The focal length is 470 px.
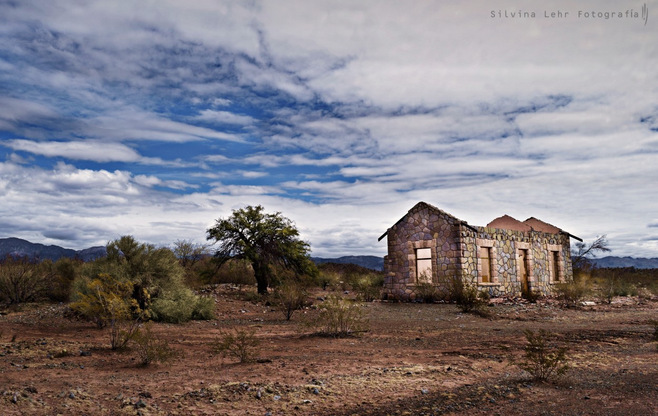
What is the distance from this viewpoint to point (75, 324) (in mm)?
13195

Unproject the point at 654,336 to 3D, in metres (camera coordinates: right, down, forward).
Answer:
(7.79, 3.07, 11.37)

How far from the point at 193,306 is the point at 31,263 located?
12.0 m

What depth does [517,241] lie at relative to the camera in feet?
81.7

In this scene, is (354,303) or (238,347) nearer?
(238,347)

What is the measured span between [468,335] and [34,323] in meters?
11.9

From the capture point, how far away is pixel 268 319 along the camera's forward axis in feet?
53.3

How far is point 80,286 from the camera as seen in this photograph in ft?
48.9

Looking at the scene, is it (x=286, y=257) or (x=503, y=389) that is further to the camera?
(x=286, y=257)

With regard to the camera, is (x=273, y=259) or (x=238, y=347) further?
(x=273, y=259)

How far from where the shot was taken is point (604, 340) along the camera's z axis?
1121 centimetres

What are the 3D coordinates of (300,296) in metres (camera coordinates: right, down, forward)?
(-1.07, 3.37, 18.05)

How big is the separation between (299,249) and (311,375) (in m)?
18.0

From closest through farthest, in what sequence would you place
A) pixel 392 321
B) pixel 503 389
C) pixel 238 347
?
1. pixel 503 389
2. pixel 238 347
3. pixel 392 321

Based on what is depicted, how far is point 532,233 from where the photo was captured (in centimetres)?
2616

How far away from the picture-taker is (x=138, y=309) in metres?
10.5

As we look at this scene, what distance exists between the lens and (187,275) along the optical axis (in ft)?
78.5

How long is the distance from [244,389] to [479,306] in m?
12.9

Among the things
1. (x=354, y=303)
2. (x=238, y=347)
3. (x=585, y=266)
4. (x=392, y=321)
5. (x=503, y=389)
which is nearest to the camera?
(x=503, y=389)

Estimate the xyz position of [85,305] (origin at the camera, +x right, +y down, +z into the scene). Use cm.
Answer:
(-569, 227, 1108)

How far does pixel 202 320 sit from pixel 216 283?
13.1 meters

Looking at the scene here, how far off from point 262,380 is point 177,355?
2801 millimetres

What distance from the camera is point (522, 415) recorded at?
18.4 feet
